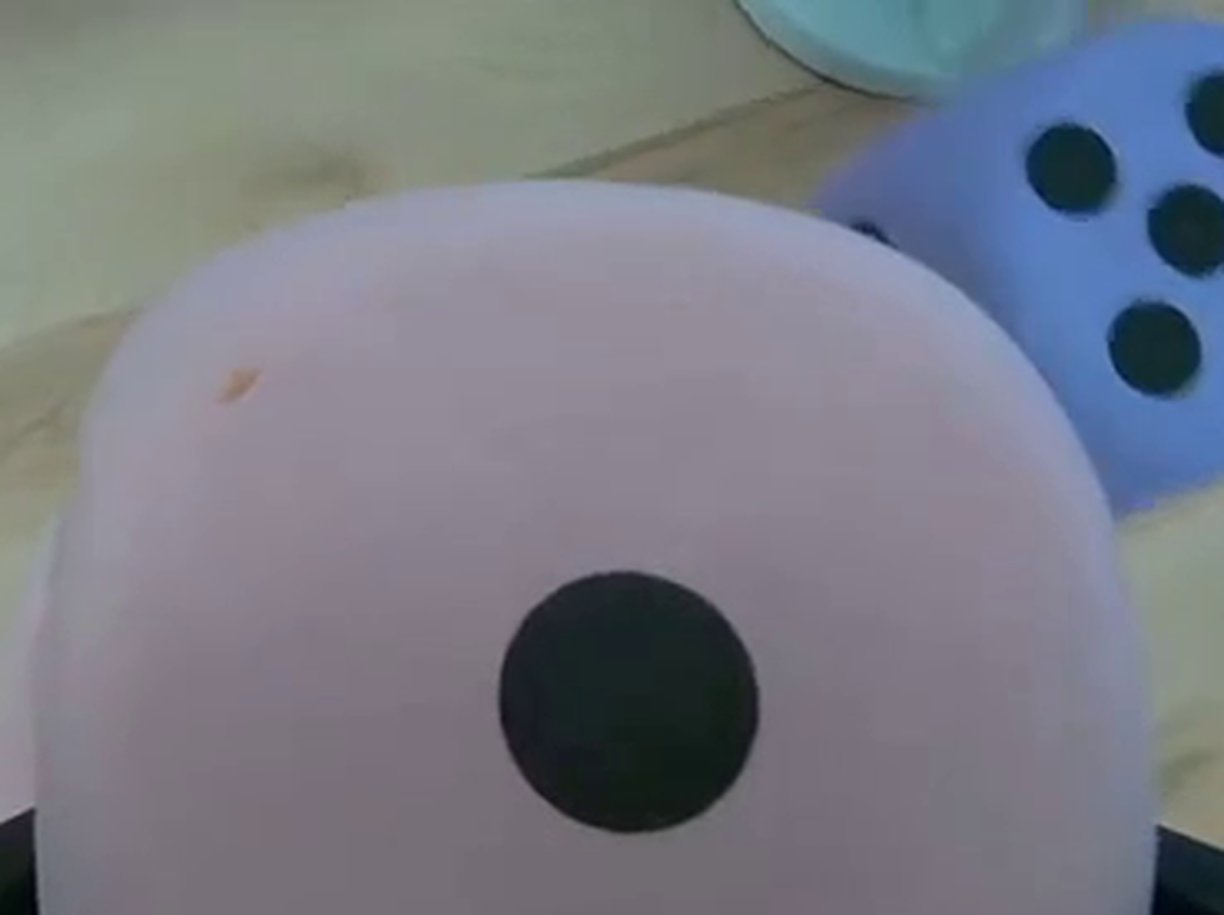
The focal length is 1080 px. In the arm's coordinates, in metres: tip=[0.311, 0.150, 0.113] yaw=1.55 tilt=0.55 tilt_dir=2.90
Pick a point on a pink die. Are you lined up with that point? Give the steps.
Pink die: pixel (578, 687)
Spot straight below the gripper: (557, 791)
Gap right in the image ≈ -0.009 m
Gap up in the image ≈ 0.006 m
Image right, in the arm's axes = (cos(yaw), sin(yaw)) = (cos(1.55), sin(1.55)) = (0.021, 1.000)
Image up, in the arm's axes = (-sin(yaw), cos(yaw)) = (-1.000, 0.021)
Move = gap right × image right + gap up × image up = -0.009 × (0.021, 1.000) + 0.006 × (-1.000, 0.021) = (-0.006, -0.009) m
Goal = tip + move = (0.311, 0.150) + (-0.006, -0.009) = (0.305, 0.141) m
Length of the move = √((-0.006)² + (-0.009)²) = 0.011 m
Lined up (within 0.02 m)? 0.011 < 0.02, so yes
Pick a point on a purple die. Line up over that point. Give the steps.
Purple die: pixel (1132, 190)
Spot straight below the gripper: (557, 791)
Gap right in the image ≈ 0.106 m
Gap up in the image ≈ 0.098 m
Image right, in the arm's axes = (cos(yaw), sin(yaw)) = (cos(1.55), sin(1.55)) = (0.021, 1.000)
Image up, in the arm's axes = (-sin(yaw), cos(yaw)) = (-1.000, 0.021)
Move = gap right × image right + gap up × image up = 0.106 × (0.021, 1.000) + 0.098 × (-1.000, 0.021) = (-0.096, 0.108) m
Goal = tip + move = (0.311, 0.150) + (-0.096, 0.108) = (0.215, 0.258) m
Length of the move = √((-0.096)² + 0.108²) = 0.144 m
Lined up before moving (within 0.02 m)? 0.144 ≥ 0.02, so no
